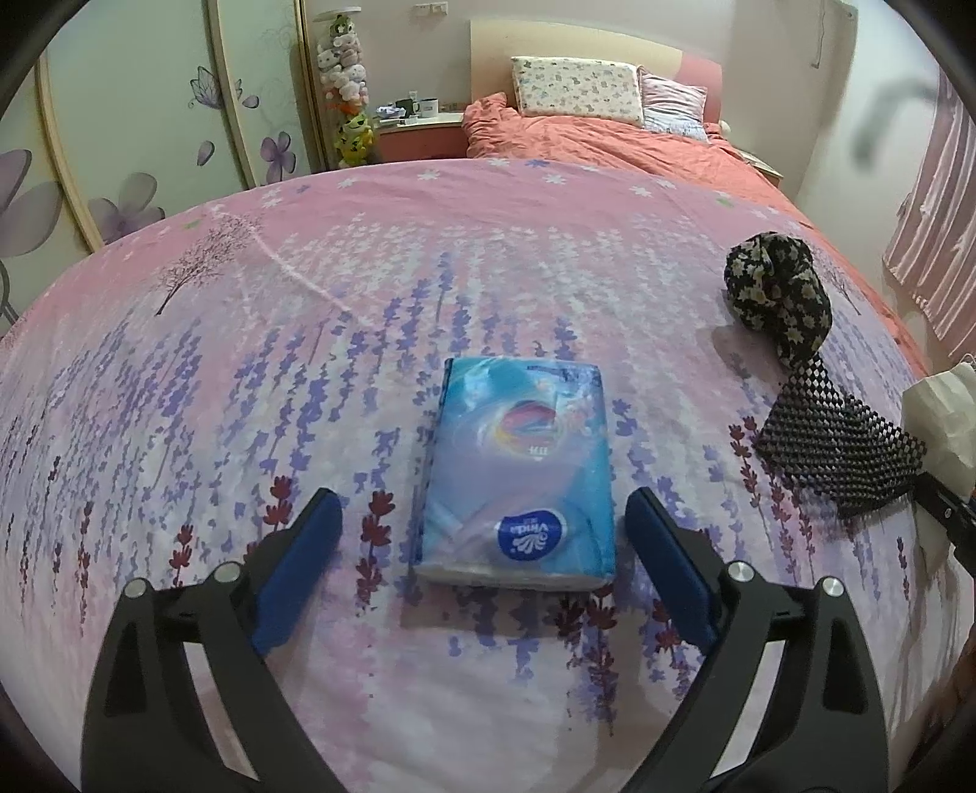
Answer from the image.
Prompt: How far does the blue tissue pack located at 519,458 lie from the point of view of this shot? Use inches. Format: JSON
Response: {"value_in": 4}

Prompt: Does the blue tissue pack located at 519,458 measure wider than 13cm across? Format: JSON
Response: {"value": false}

